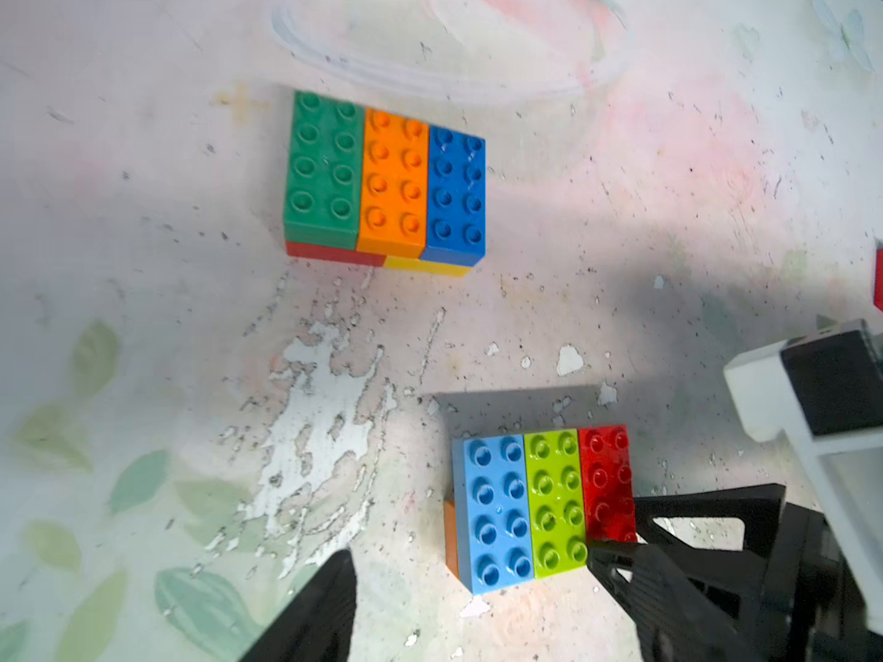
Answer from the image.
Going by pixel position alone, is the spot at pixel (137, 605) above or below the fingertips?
Below
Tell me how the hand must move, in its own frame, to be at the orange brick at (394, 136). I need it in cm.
5.0 centimeters left / 7.0 centimeters up / 16.2 centimeters forward
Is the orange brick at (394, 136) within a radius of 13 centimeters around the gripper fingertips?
No
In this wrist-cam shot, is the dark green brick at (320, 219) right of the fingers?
No
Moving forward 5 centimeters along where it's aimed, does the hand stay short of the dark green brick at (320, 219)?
Yes
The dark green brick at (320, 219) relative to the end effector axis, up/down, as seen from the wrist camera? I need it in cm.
4.1 centimeters up
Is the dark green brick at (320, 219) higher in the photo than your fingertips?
Yes
